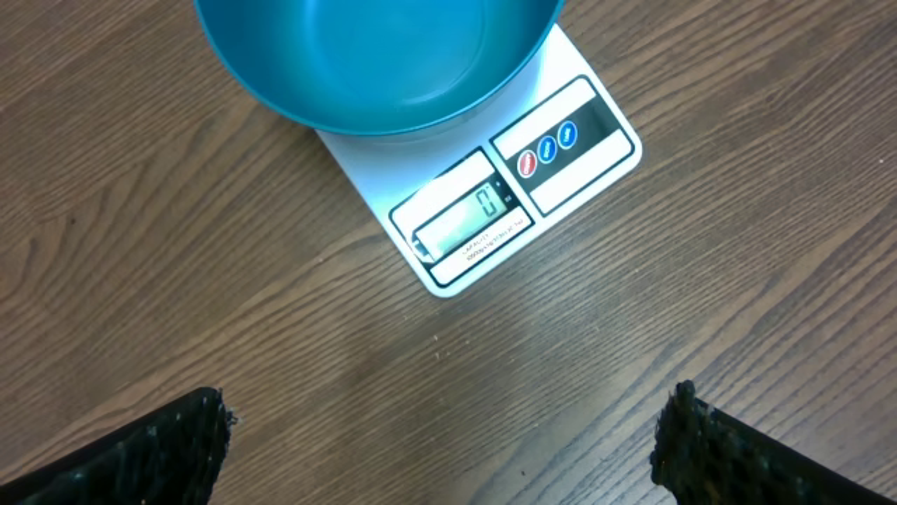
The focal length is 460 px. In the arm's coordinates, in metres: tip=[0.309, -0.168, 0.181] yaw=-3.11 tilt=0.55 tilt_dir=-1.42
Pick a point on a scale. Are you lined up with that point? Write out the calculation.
Scale: pixel (471, 183)
Where the gripper would land: (470, 334)
Error right in the picture ≈ 0.001 m
Error up in the picture ≈ 0.089 m
Picture right, in the arm's axes = (cos(yaw), sin(yaw)) = (cos(-3.11), sin(-3.11)) = (-1.000, -0.032)
Picture up, in the arm's axes = (-sin(yaw), cos(yaw)) = (0.032, -1.000)
Move = error right * picture right + error up * picture up = 0.001 * (-1.000, -0.032) + 0.089 * (0.032, -1.000) = (0.002, -0.089) m
Goal = tip + move = (0.309, -0.168) + (0.002, -0.089) = (0.311, -0.257) m
Length of the move = sqrt(0.002^2 + (-0.089)^2) = 0.089 m
Lined up (within 0.02 m)? 0.089 >= 0.02, so no
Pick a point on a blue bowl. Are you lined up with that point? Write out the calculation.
Blue bowl: pixel (369, 68)
Where the gripper would land: (470, 334)
Error right in the picture ≈ -0.058 m
Error up in the picture ≈ 0.155 m
Picture right, in the arm's axes = (cos(yaw), sin(yaw)) = (cos(-3.11), sin(-3.11)) = (-1.000, -0.032)
Picture up, in the arm's axes = (-sin(yaw), cos(yaw)) = (0.032, -1.000)
Move = error right * picture right + error up * picture up = -0.058 * (-1.000, -0.032) + 0.155 * (0.032, -1.000) = (0.063, -0.153) m
Goal = tip + move = (0.309, -0.168) + (0.063, -0.153) = (0.372, -0.321) m
Length of the move = sqrt(0.063^2 + (-0.153)^2) = 0.165 m
Lined up (within 0.02 m)? 0.165 >= 0.02, so no
